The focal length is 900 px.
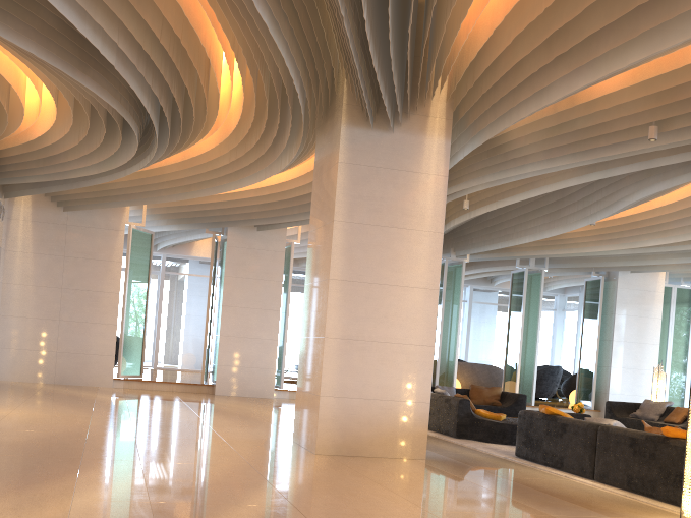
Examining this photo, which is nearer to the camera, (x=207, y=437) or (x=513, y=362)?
(x=207, y=437)

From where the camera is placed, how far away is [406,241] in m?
9.89

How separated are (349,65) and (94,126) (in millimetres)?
5734

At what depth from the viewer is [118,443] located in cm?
910

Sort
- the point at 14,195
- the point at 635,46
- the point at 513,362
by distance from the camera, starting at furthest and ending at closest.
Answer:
the point at 513,362 > the point at 14,195 > the point at 635,46

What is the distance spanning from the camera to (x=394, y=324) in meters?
9.78

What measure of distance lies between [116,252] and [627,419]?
10.6 m

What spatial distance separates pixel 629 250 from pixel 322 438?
34.7ft

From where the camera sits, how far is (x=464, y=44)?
916 cm

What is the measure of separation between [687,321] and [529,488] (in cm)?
1570

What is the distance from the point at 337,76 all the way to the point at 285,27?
2657 mm

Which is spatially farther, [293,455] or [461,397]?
[461,397]

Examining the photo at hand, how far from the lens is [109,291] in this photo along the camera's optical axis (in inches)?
733

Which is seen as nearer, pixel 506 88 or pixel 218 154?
pixel 506 88

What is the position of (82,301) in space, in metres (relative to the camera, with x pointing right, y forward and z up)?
(-5.37, 18.47, -0.88)

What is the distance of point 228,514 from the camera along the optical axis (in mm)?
5733

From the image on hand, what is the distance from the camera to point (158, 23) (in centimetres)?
821

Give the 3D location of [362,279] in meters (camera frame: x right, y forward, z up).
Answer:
(0.19, 9.73, -0.22)

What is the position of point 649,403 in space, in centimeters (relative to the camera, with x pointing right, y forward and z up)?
(560, 1640, -265)

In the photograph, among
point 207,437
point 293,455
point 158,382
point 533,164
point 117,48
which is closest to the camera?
point 117,48

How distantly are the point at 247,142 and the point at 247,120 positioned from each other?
0.72 m

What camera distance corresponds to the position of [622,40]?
22.9 feet

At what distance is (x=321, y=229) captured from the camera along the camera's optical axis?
33.7 feet
